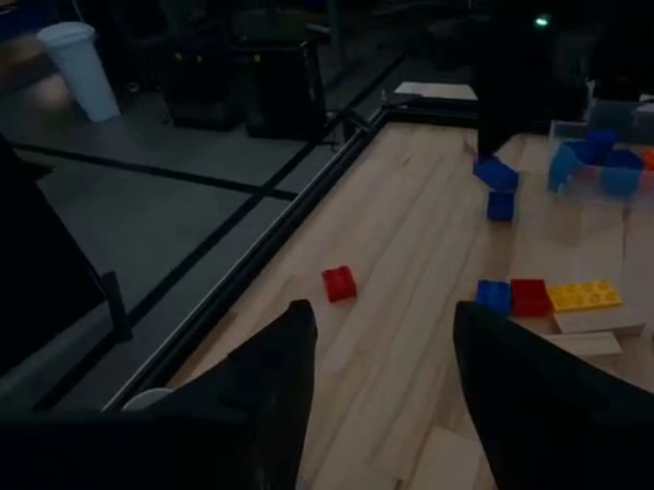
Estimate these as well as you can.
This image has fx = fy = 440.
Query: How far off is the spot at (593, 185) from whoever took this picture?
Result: That's 542 mm.
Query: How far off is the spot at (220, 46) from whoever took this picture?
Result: That's 2654 mm.
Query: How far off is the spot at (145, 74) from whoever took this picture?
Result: That's 3497 mm.
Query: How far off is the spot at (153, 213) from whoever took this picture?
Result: That's 2285 mm.
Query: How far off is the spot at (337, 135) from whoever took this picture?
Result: That's 2646 mm.
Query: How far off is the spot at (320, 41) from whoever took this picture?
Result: That's 3616 mm.
